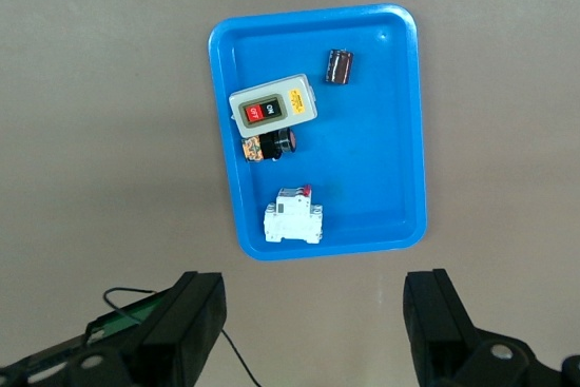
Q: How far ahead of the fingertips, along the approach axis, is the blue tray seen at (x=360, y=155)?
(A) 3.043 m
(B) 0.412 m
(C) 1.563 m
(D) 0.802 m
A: (B)
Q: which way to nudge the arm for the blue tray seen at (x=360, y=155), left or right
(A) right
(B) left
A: (A)
